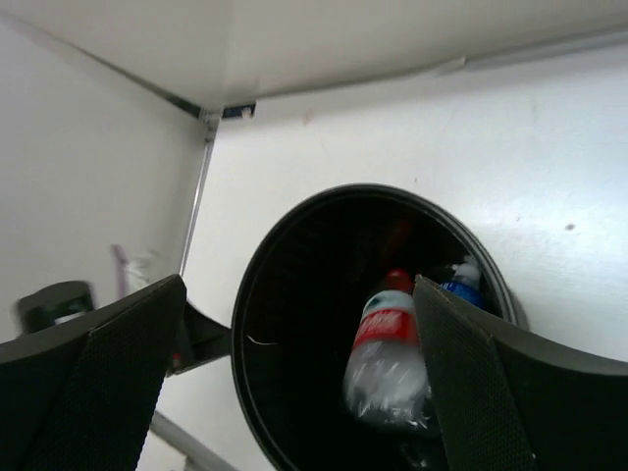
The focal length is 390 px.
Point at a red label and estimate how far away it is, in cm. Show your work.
Location: (385, 324)
Endpoints: (384, 309), (385, 340)
Size in pixels = sqrt((385 - 384)**2 + (340 - 309)**2) = 31 px
True size ~ 2.9 cm
Depth = focal length * true size / size in pixels = 390 * 2.9 / 31 = 36.5 cm
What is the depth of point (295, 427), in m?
0.330
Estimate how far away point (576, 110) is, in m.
0.459
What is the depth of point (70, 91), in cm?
71.3
